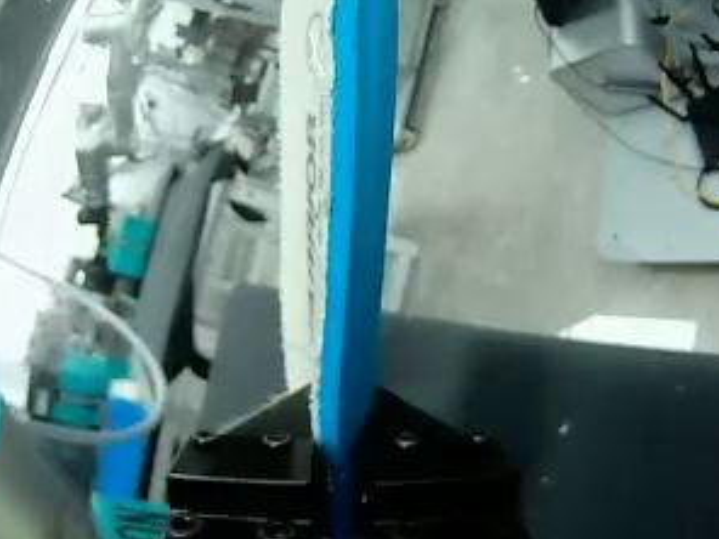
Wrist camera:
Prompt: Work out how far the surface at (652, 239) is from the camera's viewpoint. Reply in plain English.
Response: Roughly 2.9 feet.

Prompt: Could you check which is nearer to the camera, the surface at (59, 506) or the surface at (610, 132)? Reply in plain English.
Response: The surface at (59, 506), by the look of it.

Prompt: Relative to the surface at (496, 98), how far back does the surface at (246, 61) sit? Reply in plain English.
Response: The surface at (246, 61) is 6.7 feet farther back.

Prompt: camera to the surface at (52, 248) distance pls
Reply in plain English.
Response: 14.4 feet.

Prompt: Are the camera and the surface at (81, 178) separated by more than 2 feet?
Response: Yes

